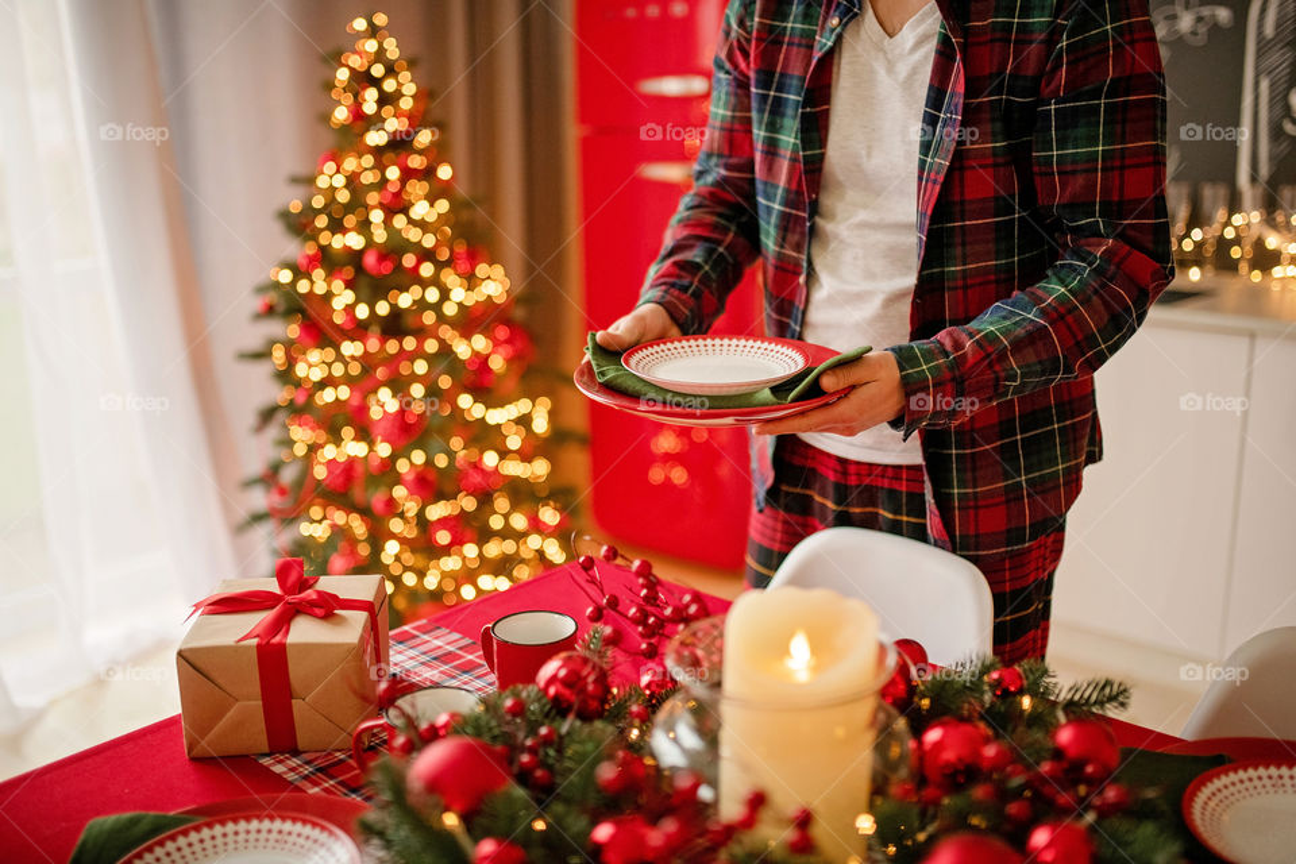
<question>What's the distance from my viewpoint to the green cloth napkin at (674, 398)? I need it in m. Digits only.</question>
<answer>1.77</answer>
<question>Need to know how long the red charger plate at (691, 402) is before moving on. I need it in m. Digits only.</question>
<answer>0.27</answer>
